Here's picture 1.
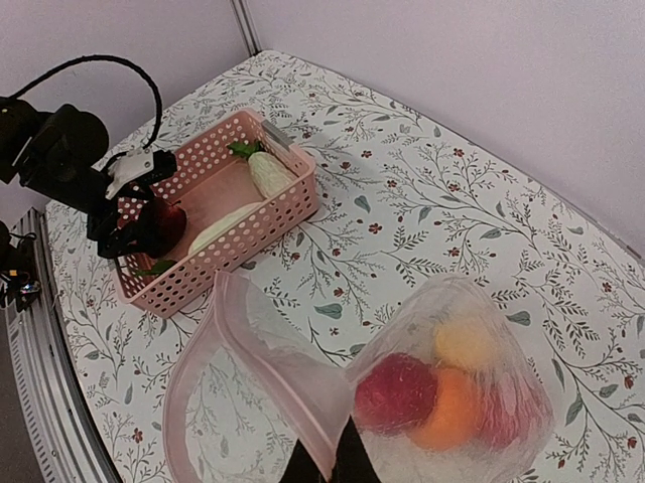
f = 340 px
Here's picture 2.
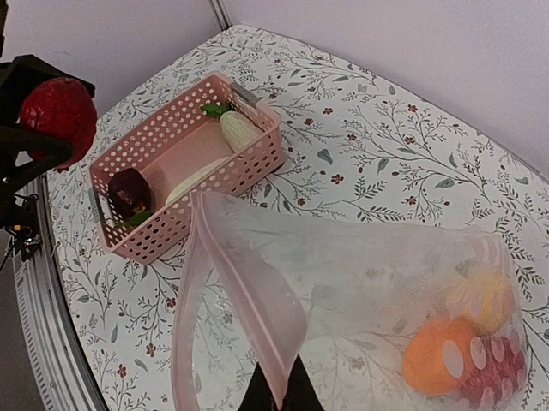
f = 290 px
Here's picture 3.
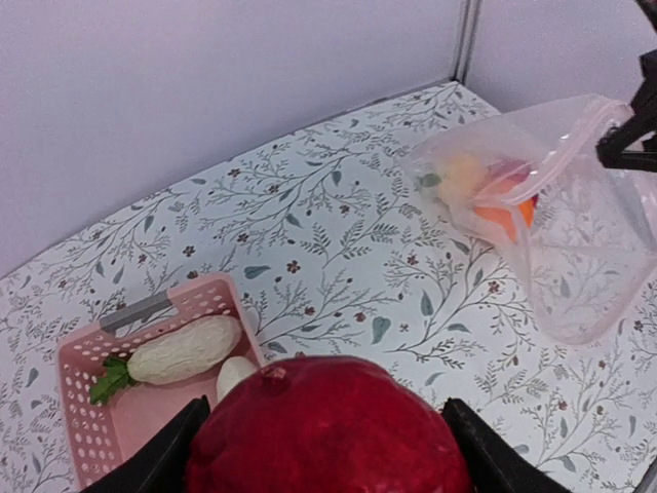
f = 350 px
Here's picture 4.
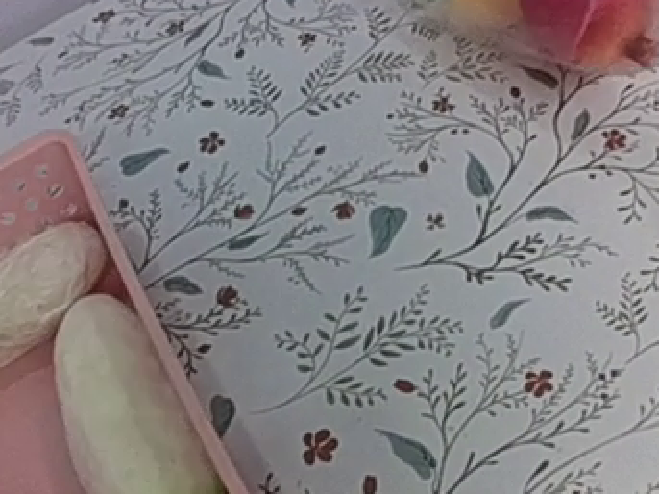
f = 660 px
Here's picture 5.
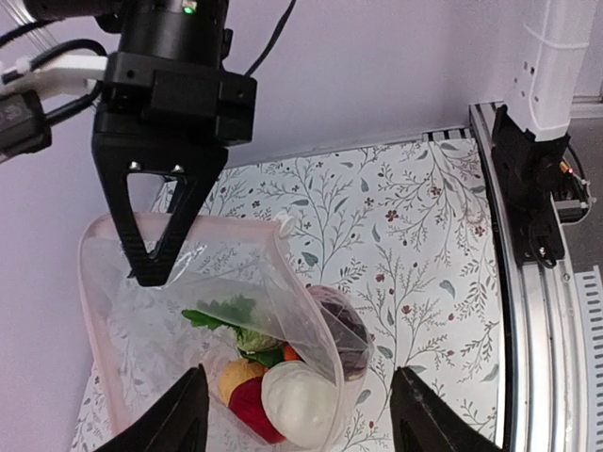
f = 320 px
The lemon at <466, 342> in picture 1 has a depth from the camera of 336 millimeters.
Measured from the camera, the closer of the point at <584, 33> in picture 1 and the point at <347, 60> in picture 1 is the point at <584, 33> in picture 1.
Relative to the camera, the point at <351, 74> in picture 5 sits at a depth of 502 millimeters.
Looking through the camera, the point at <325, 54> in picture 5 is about 476 millimeters away.
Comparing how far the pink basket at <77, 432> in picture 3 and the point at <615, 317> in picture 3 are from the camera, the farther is the point at <615, 317> in picture 3.
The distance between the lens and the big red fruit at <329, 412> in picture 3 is 61 millimeters.
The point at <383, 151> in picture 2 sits 408 millimeters from the camera.
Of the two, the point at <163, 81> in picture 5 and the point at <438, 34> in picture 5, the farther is the point at <438, 34> in picture 5.
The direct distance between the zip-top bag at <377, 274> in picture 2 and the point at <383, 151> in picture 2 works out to 186 millimeters.
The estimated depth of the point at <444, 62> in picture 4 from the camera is 411 millimeters.
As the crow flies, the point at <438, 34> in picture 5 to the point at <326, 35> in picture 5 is 177 millimeters.
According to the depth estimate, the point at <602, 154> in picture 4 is 354 millimeters from the camera.
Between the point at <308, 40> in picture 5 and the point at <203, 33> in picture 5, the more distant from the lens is the point at <308, 40> in picture 5.
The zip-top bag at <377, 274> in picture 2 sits 321 millimeters from the camera.
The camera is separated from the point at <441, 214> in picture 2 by 339 millimeters.
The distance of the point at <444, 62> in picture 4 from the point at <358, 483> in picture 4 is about 269 millimeters.
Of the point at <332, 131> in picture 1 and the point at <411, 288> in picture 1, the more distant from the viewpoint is the point at <332, 131> in picture 1.
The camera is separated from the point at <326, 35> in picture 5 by 447 millimeters.
